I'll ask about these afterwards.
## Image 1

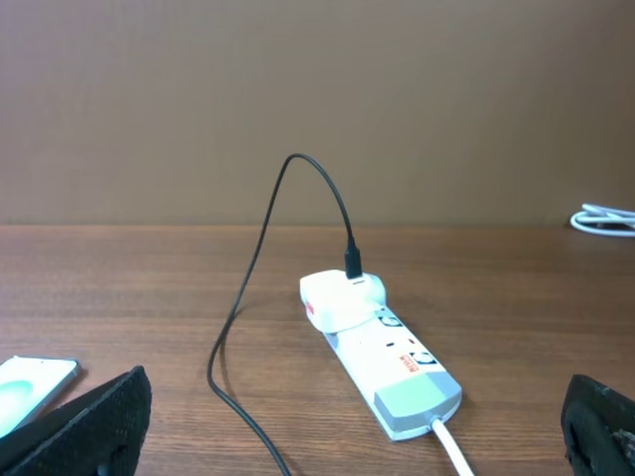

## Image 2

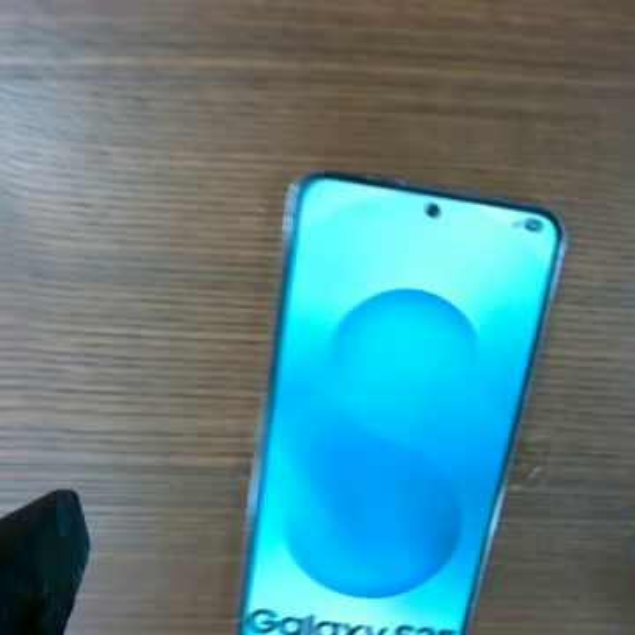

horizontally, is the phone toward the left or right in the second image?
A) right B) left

A

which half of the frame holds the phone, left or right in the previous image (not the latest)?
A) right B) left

B

